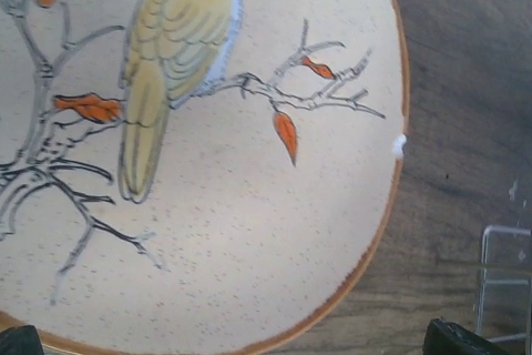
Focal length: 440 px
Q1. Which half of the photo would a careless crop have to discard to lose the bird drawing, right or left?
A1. Left.

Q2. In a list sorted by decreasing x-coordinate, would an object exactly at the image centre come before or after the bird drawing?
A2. Before.

